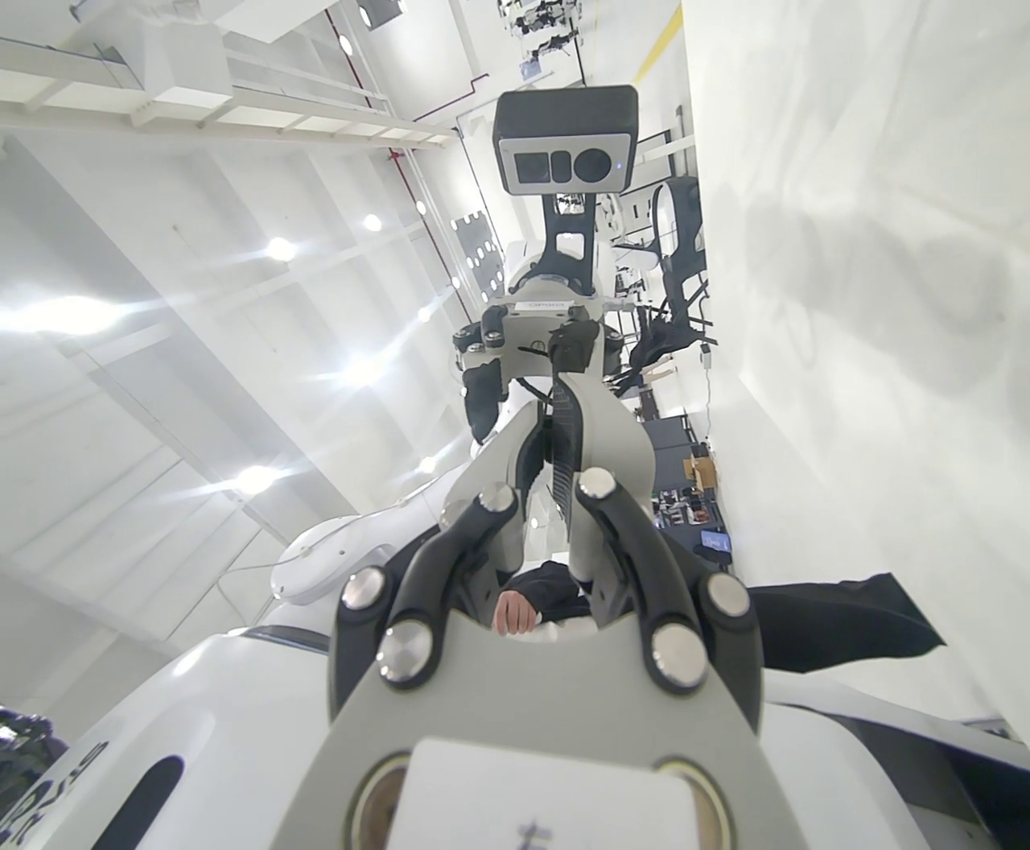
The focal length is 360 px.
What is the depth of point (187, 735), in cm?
26.3
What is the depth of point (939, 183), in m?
0.116
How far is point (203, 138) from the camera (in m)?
3.970
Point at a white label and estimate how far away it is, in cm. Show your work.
Pixel: (467, 795)
Edge pixels: (401, 794), (690, 794)
Size in the image = 690 - 401 = 289 px
Real size ≈ 3.7 cm
Distance from the camera = focal length · real size / size in the image = 360 · 3.7 / 289 = 4.6 cm
